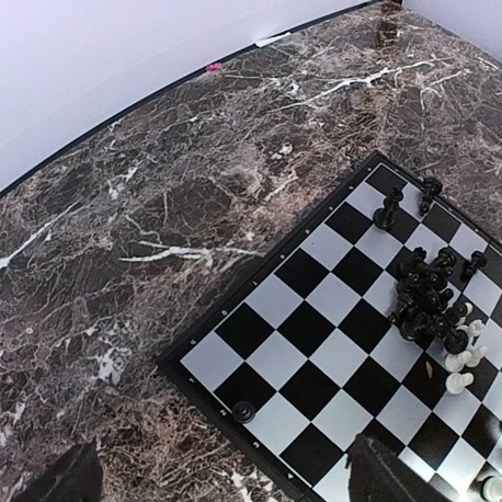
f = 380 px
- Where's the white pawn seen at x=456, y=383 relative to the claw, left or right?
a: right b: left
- a
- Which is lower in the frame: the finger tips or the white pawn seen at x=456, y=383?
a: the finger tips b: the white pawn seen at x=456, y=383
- a
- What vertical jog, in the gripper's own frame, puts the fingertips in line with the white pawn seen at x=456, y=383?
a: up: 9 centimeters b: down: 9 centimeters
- b
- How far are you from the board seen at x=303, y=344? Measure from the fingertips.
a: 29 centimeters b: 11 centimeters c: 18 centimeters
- c
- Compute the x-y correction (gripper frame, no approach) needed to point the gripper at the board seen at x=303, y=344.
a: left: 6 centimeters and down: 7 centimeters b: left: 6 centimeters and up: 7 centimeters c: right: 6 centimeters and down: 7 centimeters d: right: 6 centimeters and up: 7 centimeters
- c
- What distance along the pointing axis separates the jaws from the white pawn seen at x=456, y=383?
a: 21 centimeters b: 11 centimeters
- b
